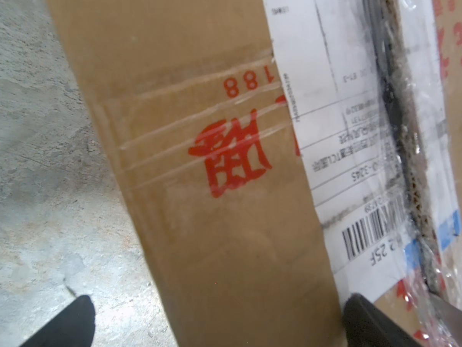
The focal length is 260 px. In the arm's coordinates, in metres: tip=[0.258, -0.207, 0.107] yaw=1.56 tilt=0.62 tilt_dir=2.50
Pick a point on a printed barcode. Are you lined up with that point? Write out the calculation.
Printed barcode: at (367, 230)
Spot straight below the gripper: (215, 310)
Offset right in the picture ≈ 0.054 m
Offset up in the picture ≈ 0.026 m
Picture right, in the arm's axes = (cos(yaw), sin(yaw)) = (cos(1.56), sin(1.56)) = (0.011, 1.000)
Picture up, in the arm's axes = (-sin(yaw), cos(yaw)) = (-1.000, 0.011)
Move = offset right × picture right + offset up × picture up = 0.054 × (0.011, 1.000) + 0.026 × (-1.000, 0.011) = (-0.025, 0.054) m
New position = tip + move = (0.258, -0.207) + (-0.025, 0.054) = (0.233, -0.153) m
Distance to move = √((-0.025)² + 0.054²) = 0.060 m
Lined up (within 0.02 m)? 0.060 ≥ 0.02, so no
